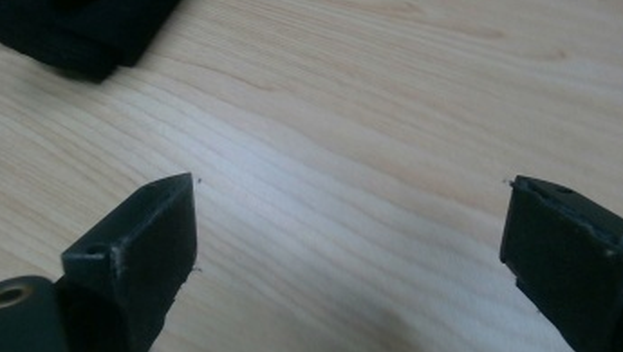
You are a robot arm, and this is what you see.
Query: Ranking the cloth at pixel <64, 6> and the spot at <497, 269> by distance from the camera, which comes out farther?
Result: The cloth at pixel <64, 6>.
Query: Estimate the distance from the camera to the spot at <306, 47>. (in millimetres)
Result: 207 mm.
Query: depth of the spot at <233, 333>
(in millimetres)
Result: 130 mm.
